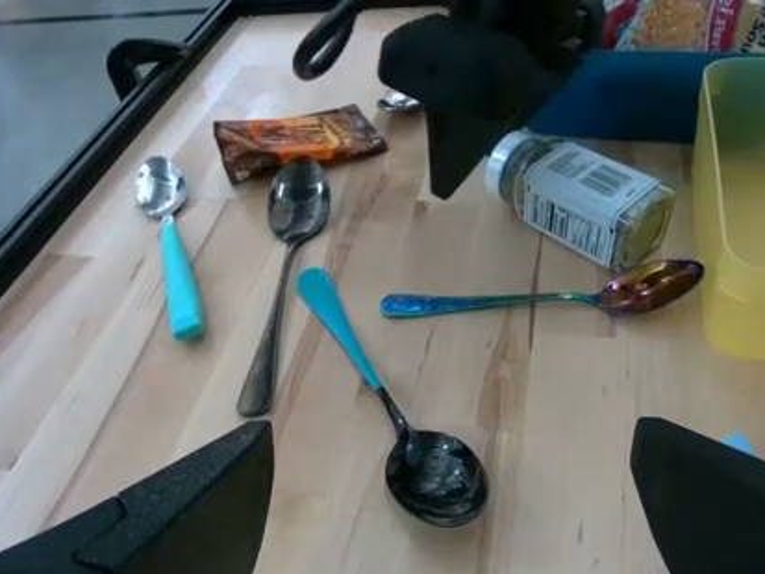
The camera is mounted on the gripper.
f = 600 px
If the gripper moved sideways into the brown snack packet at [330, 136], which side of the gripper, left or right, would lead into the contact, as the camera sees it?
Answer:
left
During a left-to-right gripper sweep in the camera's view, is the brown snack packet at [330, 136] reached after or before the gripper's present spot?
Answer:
before
